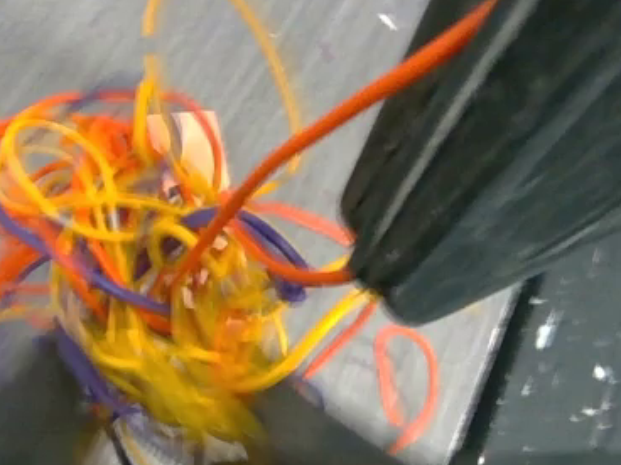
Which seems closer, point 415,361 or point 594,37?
point 594,37

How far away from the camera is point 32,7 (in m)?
0.251

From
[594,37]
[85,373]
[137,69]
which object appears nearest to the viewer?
[594,37]

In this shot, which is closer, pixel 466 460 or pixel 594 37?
pixel 594 37

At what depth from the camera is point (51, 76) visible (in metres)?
0.247

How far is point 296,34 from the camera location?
0.972ft

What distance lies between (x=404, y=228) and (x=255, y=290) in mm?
53

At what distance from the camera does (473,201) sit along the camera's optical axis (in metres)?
0.068

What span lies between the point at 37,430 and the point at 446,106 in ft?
0.195

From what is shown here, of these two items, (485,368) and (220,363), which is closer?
(220,363)

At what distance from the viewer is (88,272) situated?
0.394ft

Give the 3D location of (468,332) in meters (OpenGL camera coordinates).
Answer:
(0.058, -0.039, -0.290)

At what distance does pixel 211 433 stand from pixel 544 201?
6.9 centimetres

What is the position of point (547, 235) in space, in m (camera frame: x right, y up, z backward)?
(0.023, 0.000, -0.077)

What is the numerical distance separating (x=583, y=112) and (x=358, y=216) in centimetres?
2.5

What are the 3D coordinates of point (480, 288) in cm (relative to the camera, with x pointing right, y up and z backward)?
(1.7, -0.6, -8.0)

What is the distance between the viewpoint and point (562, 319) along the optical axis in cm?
31.0

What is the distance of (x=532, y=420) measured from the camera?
0.290 m

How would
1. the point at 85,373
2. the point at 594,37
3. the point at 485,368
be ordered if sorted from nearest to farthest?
1. the point at 594,37
2. the point at 85,373
3. the point at 485,368

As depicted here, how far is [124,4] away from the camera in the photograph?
10.52 inches

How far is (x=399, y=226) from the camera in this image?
0.244ft

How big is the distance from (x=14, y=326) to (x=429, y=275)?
0.588 ft

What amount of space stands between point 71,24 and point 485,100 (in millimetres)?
225
